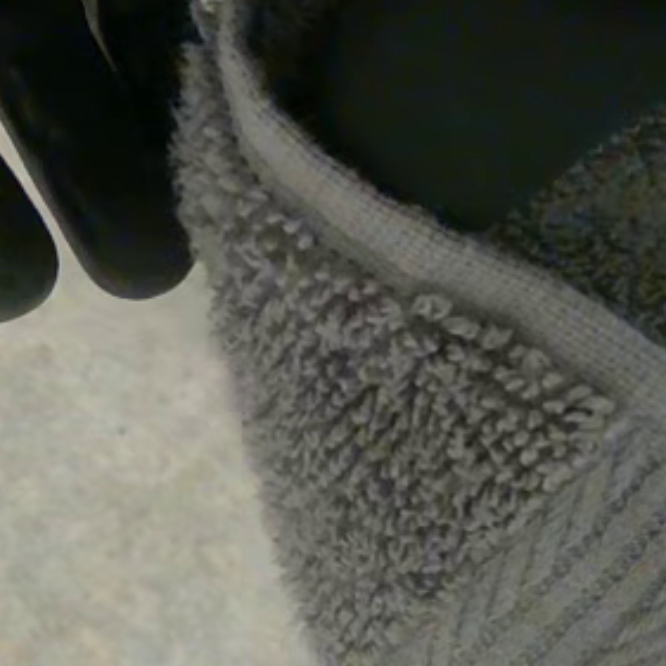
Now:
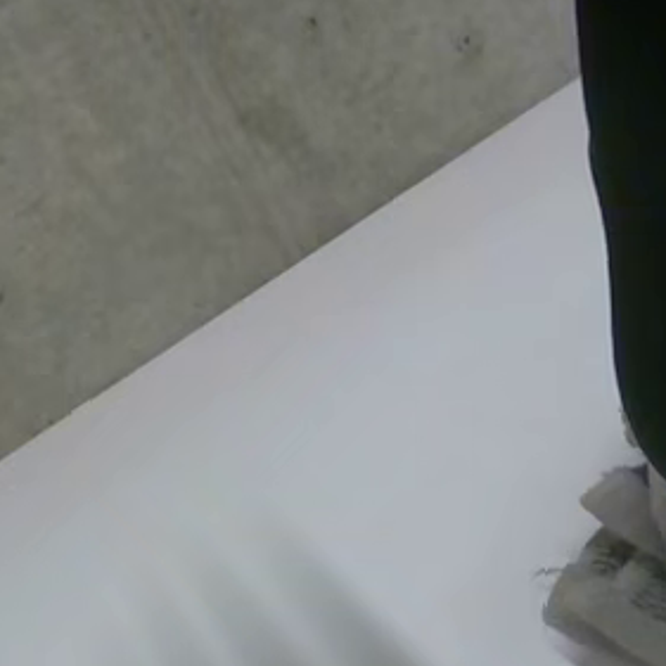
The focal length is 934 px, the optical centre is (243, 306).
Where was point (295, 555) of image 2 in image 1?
out of view
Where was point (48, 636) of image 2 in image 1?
out of view
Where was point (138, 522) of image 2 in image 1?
out of view
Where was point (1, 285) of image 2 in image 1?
out of view
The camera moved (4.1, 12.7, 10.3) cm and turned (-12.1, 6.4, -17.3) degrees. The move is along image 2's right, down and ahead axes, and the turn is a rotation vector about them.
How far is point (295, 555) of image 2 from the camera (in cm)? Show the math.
Same point in image 1: out of view, so can't triangulate
Estimated depth ≈ 43.5 cm
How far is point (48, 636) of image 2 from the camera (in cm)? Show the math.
Same point in image 1: out of view, so can't triangulate
Estimated depth ≈ 46.9 cm
